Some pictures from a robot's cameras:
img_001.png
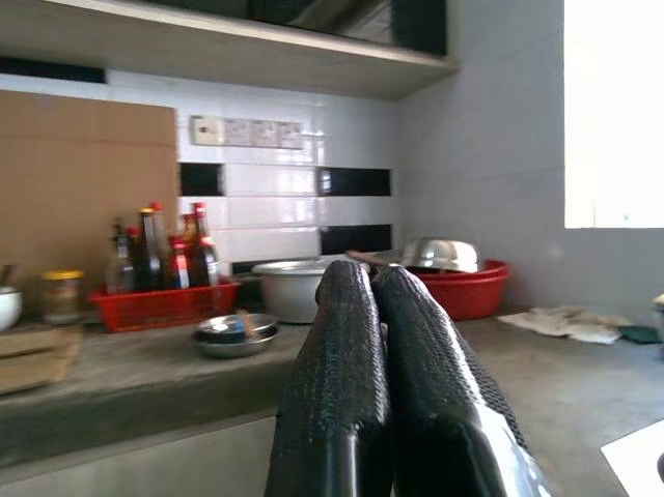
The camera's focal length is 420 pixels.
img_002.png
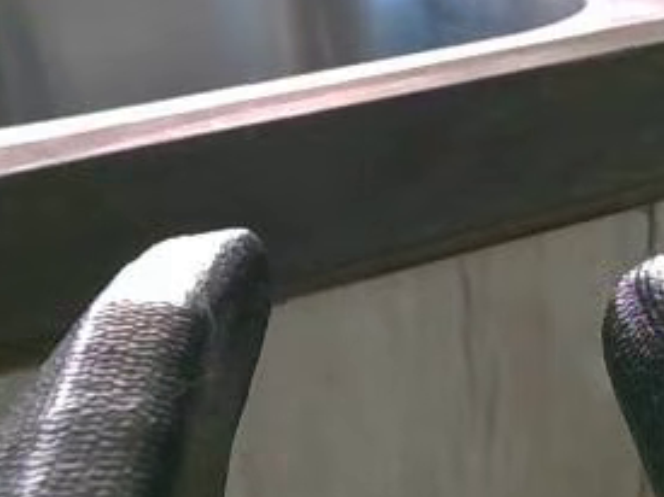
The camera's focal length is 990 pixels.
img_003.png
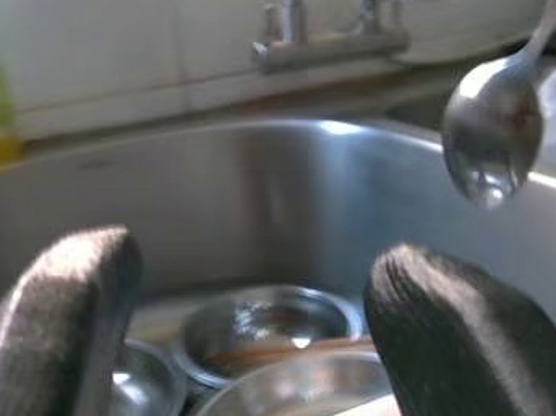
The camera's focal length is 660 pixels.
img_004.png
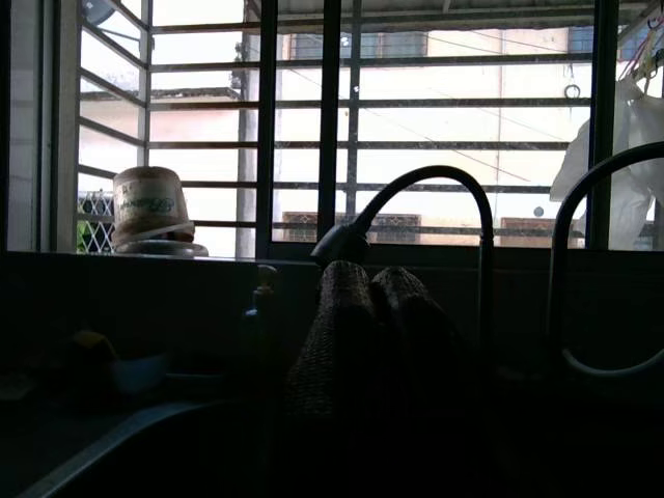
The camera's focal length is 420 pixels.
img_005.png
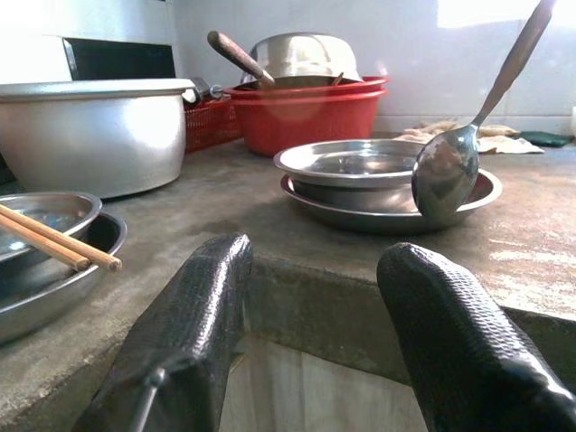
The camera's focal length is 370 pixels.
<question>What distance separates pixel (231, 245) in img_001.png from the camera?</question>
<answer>1.199 meters, roughly.</answer>
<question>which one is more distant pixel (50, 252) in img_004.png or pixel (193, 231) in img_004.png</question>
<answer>Probably pixel (193, 231) in img_004.png.</answer>
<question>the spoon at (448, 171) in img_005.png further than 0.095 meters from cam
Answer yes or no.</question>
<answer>yes</answer>
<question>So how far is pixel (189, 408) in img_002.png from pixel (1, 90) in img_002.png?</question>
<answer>Around 0.807 meters, point to point.</answer>
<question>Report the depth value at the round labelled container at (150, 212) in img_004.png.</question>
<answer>I'd say 0.901 meters.</answer>
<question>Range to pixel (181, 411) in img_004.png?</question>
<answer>Its depth is about 0.527 meters.</answer>
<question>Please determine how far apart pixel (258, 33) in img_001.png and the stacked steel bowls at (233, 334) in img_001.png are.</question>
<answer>Straight line: 0.648 meters.</answer>
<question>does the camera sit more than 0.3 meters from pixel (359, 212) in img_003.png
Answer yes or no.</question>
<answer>yes</answer>
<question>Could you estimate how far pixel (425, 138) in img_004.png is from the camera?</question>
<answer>0.806 meters or so.</answer>
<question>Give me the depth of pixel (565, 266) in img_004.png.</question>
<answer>Depth: 0.478 meters.</answer>
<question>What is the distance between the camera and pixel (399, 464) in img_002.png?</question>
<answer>About 0.531 meters from the camera.</answer>
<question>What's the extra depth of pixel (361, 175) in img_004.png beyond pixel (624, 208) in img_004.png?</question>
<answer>Looks like 0.167 meters.</answer>
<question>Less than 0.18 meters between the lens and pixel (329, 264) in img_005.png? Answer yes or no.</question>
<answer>no</answer>
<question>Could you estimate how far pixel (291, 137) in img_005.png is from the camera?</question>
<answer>About 0.546 meters.</answer>
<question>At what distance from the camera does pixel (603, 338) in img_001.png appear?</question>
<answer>About 0.723 meters.</answer>
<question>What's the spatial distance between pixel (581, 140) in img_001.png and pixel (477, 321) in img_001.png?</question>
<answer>Just about 0.462 meters.</answer>
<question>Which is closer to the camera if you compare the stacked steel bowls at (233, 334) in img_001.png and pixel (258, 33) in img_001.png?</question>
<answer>It looks like the stacked steel bowls at (233, 334) in img_001.png is nearer.</answer>
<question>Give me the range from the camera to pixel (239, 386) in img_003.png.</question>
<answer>It's 0.449 meters away.</answer>
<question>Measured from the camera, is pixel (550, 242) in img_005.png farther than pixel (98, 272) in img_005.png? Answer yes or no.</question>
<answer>yes</answer>
